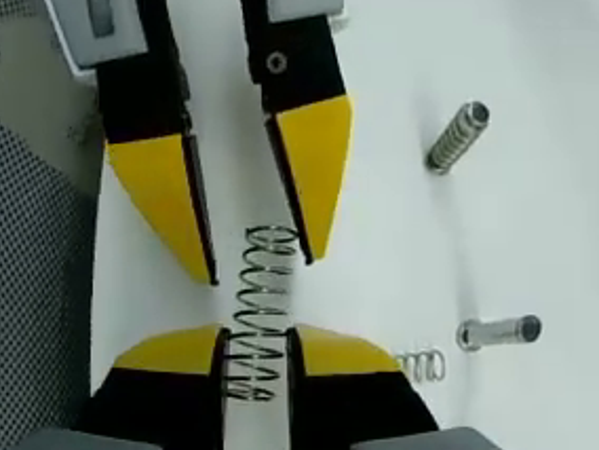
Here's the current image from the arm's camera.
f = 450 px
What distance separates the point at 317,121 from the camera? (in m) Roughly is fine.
about 0.12 m
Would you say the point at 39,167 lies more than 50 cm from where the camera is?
no
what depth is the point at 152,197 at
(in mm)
about 117 mm
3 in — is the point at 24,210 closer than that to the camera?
no
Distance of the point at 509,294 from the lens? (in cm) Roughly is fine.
about 23 cm
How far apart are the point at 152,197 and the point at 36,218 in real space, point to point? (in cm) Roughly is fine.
about 13 cm
